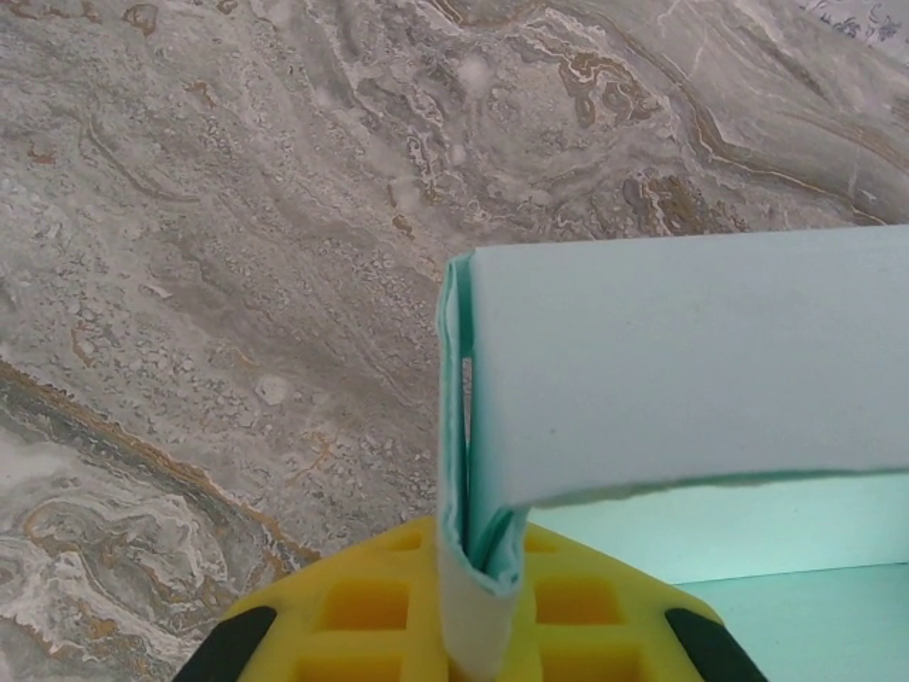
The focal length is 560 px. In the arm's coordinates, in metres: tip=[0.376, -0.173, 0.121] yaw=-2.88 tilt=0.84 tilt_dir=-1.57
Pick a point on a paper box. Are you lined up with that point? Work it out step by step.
Paper box: at (682, 370)
Where the gripper would land if lowered straight down: (469, 551)
Offset right in the picture ~ 0.009 m
Offset up in the picture ~ 0.017 m
Picture right, in the arm's axes = (cos(yaw), sin(yaw)) = (cos(-2.88), sin(-2.88)) = (-0.966, -0.259)
Picture up, in the arm's axes = (-sin(yaw), cos(yaw)) = (0.259, -0.966)
Move = offset right * picture right + offset up * picture up = 0.009 * (-0.966, -0.259) + 0.017 * (0.259, -0.966) = (-0.004, -0.019) m
New position = tip + move = (0.376, -0.173) + (-0.004, -0.019) = (0.372, -0.192) m
Distance to move = sqrt((-0.004)**2 + (-0.019)**2) = 0.019 m
Lined up (within 0.02 m)? 0.019 < 0.02, so yes
